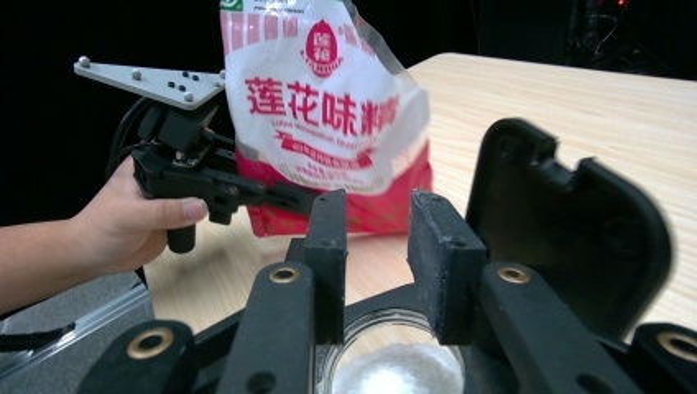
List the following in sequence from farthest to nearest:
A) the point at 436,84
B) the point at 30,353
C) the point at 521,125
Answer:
the point at 30,353, the point at 436,84, the point at 521,125

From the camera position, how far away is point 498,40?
1.415m

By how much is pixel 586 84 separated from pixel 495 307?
20.11 inches

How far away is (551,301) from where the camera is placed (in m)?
0.062

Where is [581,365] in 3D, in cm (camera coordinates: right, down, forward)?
(3.2, 2.3, 4.9)

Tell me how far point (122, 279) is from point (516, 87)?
1.485m

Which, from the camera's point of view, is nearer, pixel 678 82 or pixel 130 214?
pixel 130 214

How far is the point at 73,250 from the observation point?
10.58 inches

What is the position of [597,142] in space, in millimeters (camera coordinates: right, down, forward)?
(252, -55, 358)

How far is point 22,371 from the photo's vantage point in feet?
3.601

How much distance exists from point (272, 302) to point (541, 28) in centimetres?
162.7

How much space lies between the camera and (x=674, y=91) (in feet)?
1.312

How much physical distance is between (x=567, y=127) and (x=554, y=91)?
10.0cm

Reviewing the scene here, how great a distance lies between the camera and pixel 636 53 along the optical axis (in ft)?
4.958

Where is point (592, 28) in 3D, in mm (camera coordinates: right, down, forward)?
(1084, -746, 1571)

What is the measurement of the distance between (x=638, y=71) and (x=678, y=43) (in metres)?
0.188

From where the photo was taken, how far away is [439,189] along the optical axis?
0.354 metres

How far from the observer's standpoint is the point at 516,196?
0.126 metres

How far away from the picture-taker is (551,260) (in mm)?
114

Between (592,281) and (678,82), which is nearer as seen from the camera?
(592,281)

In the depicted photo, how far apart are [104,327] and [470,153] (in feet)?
4.342

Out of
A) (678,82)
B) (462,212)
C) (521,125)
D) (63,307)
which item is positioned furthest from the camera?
(63,307)
